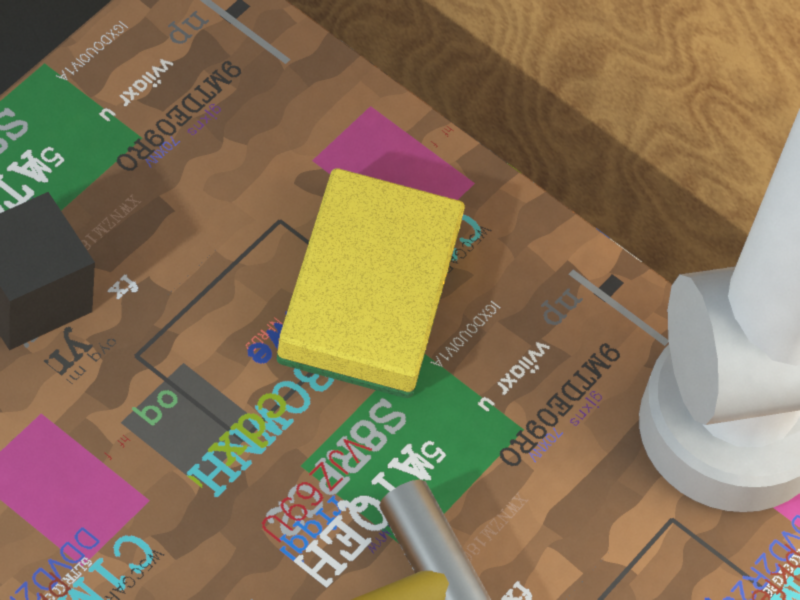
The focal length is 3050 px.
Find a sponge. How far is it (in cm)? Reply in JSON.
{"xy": [370, 283], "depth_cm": 158.5}
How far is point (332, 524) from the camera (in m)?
1.538
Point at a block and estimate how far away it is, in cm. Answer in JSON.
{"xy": [41, 272], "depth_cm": 153.9}
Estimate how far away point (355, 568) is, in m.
1.526
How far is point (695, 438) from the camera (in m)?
1.547
